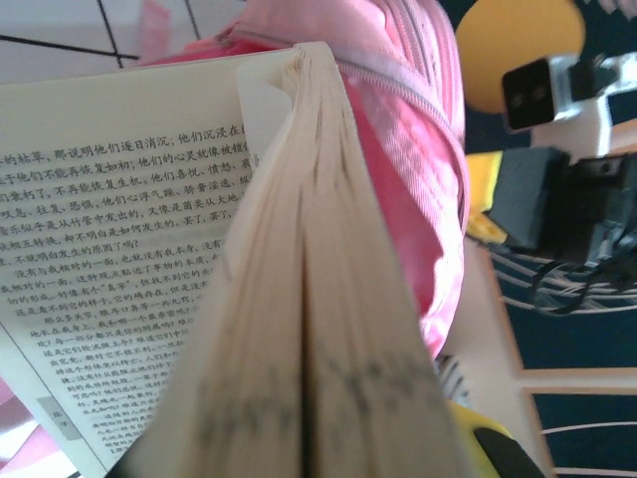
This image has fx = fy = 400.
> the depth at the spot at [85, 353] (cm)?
Looks like 15.1 cm.
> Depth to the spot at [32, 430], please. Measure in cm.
Close to 24.0 cm.
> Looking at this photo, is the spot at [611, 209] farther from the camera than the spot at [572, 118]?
no
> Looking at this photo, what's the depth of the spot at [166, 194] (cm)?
12.6 cm.
